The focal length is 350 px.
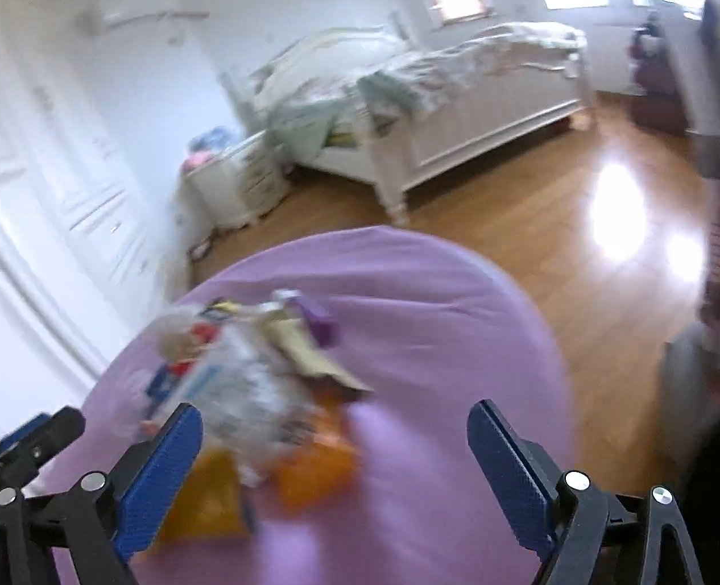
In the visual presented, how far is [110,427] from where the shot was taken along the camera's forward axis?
316 millimetres

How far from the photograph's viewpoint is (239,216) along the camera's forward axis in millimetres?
2521

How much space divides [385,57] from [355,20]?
1.713ft

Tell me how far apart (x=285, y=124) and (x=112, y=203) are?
171.5 cm

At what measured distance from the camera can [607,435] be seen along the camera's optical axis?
1.998 feet

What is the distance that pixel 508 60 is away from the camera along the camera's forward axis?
148.2cm

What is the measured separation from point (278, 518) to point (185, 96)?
10.243 feet

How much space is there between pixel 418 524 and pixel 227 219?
271.7 centimetres

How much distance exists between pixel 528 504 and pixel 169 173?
111.49 inches

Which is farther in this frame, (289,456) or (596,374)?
(596,374)

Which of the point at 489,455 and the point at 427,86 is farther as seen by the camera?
the point at 427,86

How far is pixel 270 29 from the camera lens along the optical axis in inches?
101.68

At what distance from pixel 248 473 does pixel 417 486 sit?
113 millimetres

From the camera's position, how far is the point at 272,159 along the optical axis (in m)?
2.655

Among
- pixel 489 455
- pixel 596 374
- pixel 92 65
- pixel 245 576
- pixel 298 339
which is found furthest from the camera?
pixel 92 65

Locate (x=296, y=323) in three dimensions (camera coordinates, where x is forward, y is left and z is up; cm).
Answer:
(30.4, 5.6, -2.7)

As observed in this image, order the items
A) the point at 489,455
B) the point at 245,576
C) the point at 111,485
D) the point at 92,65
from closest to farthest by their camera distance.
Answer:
the point at 111,485 < the point at 489,455 < the point at 245,576 < the point at 92,65

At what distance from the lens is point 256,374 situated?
0.742 feet

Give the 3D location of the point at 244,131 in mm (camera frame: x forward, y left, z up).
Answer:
(2881, 1036, 1515)

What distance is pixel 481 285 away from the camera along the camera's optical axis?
28.4cm

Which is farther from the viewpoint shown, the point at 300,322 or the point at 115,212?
the point at 115,212

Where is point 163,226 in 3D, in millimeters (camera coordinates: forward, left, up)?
(2030, 1284, 457)

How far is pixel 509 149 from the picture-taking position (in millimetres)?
1959
